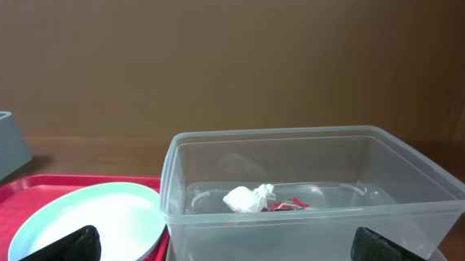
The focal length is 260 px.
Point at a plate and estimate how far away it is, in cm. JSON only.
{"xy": [116, 207], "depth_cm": 38.6}
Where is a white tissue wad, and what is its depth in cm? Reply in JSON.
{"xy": [245, 200], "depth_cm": 36.2}
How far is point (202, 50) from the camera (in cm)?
54.4
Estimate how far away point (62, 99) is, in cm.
60.7
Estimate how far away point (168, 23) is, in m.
0.53
